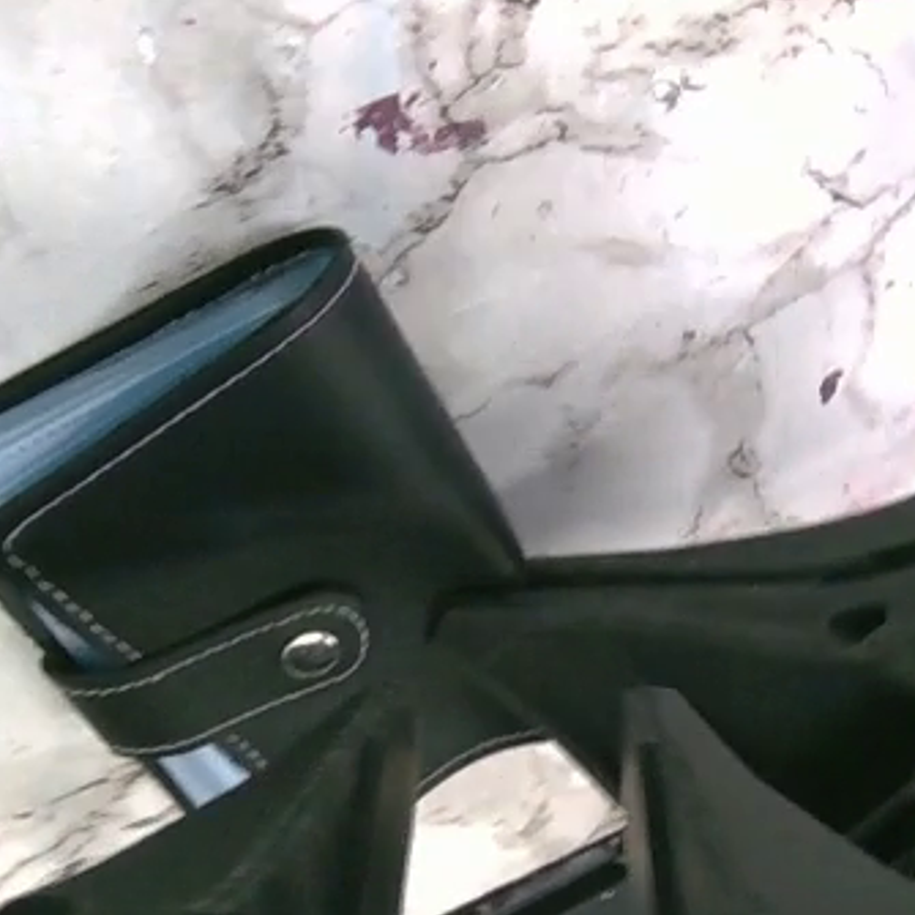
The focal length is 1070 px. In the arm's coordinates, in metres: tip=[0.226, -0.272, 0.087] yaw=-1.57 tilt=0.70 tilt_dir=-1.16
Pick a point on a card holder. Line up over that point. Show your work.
Card holder: at (219, 503)
Going straight down, the gripper lands at: (344, 547)
Gap right in the picture ~ -0.018 m
Gap up in the picture ~ 0.014 m
Picture right, in the arm's axes = (cos(yaw), sin(yaw)) = (cos(-1.57), sin(-1.57)) = (0.001, -1.000)
Picture up, in the arm's axes = (-sin(yaw), cos(yaw)) = (1.000, 0.001)
Move = gap right * picture right + gap up * picture up = -0.018 * (0.001, -1.000) + 0.014 * (1.000, 0.001) = (0.014, 0.018) m
Target = tip + move = (0.226, -0.272) + (0.014, 0.018) = (0.240, -0.254) m
Length of the move = sqrt(0.014**2 + 0.018**2) = 0.023 m
Already lined up (within 0.02 m)? 0.023 >= 0.02, so no
